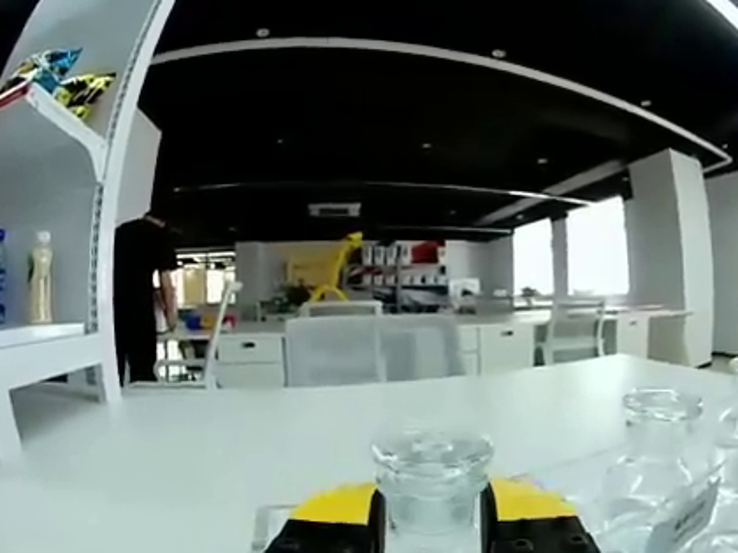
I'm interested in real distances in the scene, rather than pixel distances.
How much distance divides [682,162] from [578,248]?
6.678 feet

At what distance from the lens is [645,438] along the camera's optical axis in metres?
0.110

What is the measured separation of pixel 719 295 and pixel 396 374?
4.898 metres

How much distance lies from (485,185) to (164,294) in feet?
13.926

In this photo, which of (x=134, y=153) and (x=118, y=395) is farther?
(x=134, y=153)

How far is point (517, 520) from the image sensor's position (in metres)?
0.068

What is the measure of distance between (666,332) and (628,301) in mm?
843

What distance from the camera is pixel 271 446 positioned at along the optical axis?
467 millimetres

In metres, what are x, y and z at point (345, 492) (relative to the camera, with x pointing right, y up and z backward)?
(-0.009, -0.063, -0.096)

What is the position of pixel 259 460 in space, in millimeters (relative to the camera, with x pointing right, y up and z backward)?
(-148, -228, -418)

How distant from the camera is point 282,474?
382 millimetres

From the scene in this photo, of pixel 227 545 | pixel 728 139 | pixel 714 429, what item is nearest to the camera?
pixel 227 545

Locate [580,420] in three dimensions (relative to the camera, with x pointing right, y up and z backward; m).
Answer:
(0.320, -0.221, -0.472)

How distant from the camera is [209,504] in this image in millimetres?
300

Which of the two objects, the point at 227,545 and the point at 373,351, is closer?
the point at 227,545

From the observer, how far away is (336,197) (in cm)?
517.5

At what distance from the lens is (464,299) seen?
14.897ft

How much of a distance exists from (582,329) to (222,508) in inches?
99.93

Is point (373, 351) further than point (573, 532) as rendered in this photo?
Yes

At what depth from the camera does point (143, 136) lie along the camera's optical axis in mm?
2669

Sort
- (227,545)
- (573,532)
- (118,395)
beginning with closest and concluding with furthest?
(573,532) < (227,545) < (118,395)

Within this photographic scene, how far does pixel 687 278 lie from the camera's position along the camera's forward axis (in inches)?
110.20

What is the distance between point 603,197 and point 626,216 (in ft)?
1.964
